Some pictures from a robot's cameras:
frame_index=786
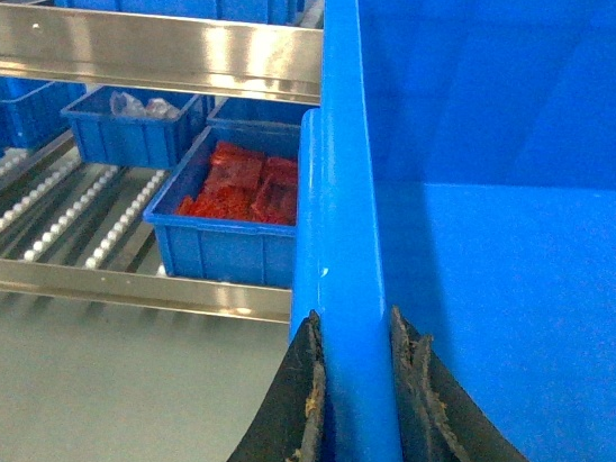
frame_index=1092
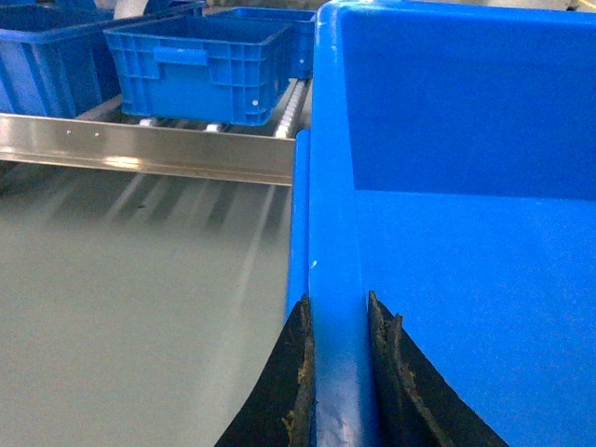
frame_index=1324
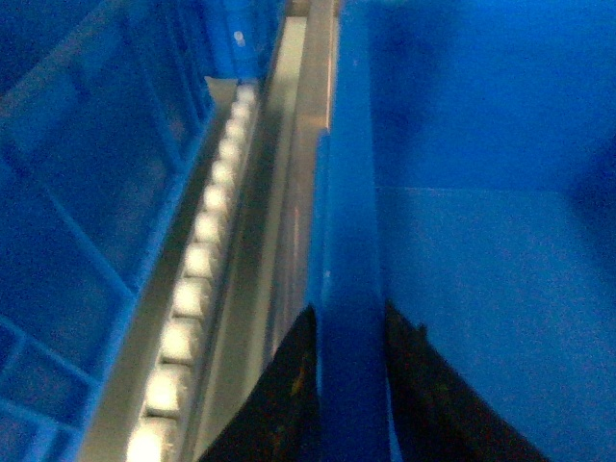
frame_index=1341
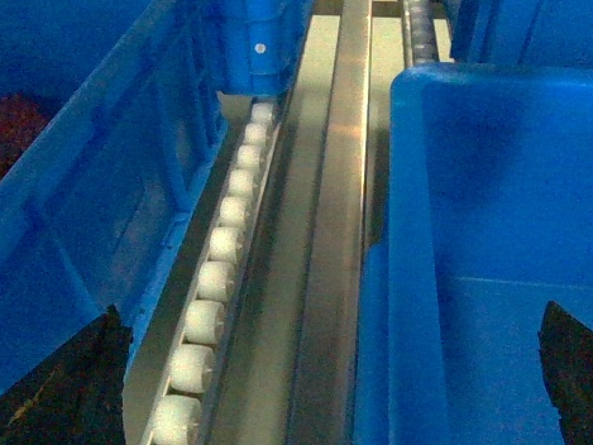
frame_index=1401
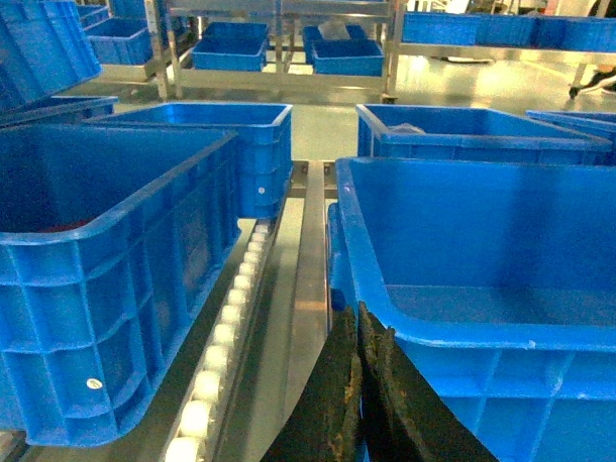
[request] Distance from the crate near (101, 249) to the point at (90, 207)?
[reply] 48.0 cm
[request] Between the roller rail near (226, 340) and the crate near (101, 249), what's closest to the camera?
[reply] the crate
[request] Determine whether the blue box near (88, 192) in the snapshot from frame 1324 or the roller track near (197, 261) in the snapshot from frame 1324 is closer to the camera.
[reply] the blue box
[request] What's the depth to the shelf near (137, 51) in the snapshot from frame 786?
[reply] 64.3 cm
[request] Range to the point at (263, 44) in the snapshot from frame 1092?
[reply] 69.2 cm
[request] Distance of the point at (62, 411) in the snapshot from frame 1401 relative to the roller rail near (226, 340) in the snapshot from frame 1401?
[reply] 17.1 cm
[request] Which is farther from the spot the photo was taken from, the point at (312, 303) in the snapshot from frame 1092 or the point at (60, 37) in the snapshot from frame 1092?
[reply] the point at (60, 37) in the snapshot from frame 1092
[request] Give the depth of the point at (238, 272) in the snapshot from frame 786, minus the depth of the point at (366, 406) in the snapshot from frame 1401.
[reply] 86.1 cm
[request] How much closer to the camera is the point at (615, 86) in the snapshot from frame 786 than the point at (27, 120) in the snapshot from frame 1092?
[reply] 43.9 cm
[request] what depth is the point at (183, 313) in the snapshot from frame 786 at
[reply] 122.8 cm
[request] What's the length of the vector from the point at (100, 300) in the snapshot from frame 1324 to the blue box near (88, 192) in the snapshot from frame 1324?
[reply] 7.1 cm
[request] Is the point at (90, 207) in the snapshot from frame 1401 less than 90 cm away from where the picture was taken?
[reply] yes
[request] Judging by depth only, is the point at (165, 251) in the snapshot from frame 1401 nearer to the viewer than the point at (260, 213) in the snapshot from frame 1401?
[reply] yes
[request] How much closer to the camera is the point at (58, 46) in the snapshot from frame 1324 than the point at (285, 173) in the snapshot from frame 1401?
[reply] 69.7 cm
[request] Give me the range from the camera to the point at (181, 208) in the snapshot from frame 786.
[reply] 103.4 cm
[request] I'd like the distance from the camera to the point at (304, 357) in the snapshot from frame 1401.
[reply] 33.5 cm
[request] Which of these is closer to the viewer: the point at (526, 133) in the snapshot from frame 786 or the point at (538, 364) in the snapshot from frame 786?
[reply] the point at (538, 364) in the snapshot from frame 786
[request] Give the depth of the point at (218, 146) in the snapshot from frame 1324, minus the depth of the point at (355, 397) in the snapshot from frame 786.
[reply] 40.8 cm
